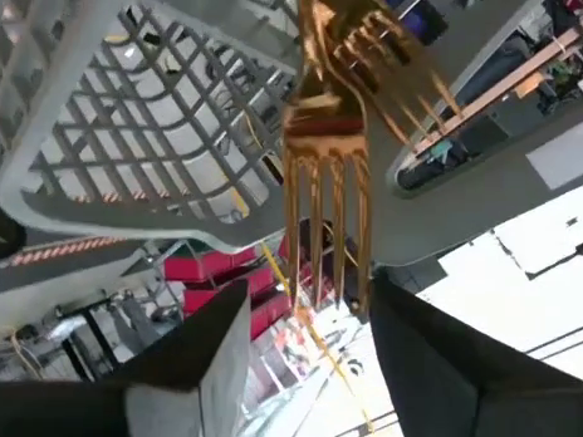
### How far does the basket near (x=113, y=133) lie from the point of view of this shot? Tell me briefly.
0.14 m.

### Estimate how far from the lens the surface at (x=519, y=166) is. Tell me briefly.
Depth: 0.12 m.

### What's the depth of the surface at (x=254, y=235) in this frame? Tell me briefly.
About 0.16 m.

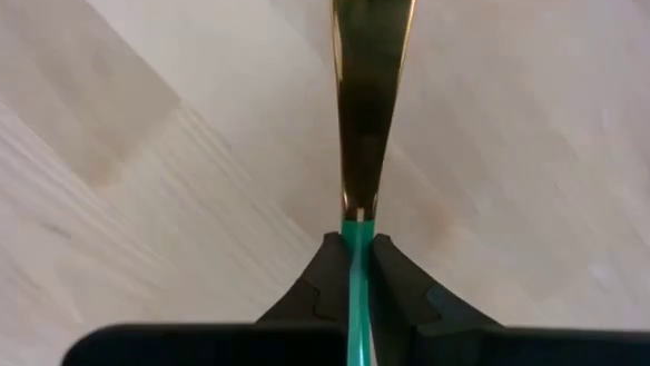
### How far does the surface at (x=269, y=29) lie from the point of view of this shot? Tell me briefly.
0.13 m.

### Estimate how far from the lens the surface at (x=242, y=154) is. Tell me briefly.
Depth: 0.13 m.

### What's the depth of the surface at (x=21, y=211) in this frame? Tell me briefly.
About 0.14 m.

